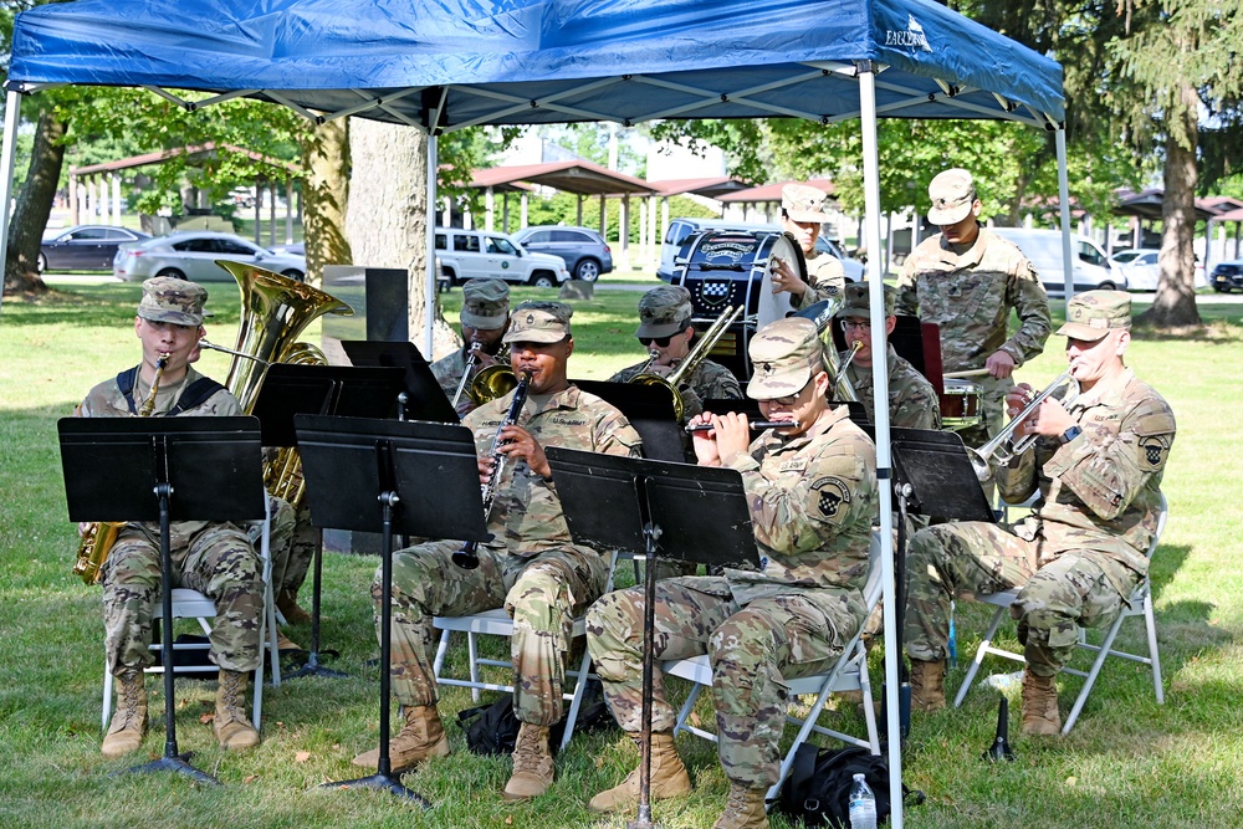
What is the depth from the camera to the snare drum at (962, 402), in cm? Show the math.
Edge pixels: (959, 379), (959, 431)
Actual size parallel to the image plane ≈ 26.1 cm
Size in pixels = 431 − 379 = 52 px
Focal length ≈ 1380 px
Depth = focal length × actual size / size in pixels = 1380 × 26.1 / 52 = 692.7 cm
